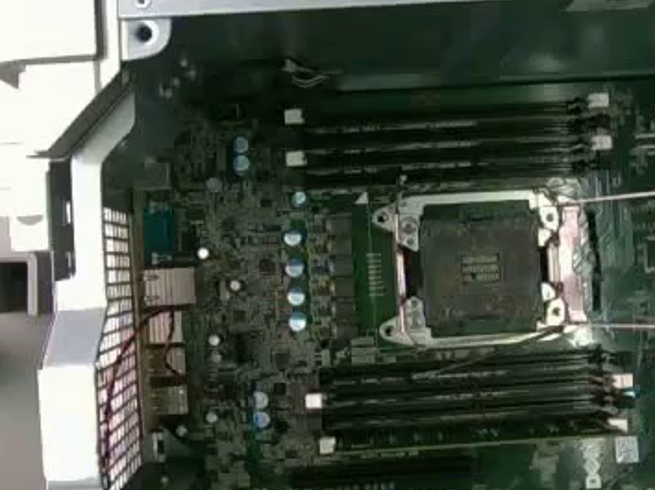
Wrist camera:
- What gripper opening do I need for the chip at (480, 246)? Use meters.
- Around 0.059 m
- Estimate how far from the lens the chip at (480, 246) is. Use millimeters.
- Around 362 mm
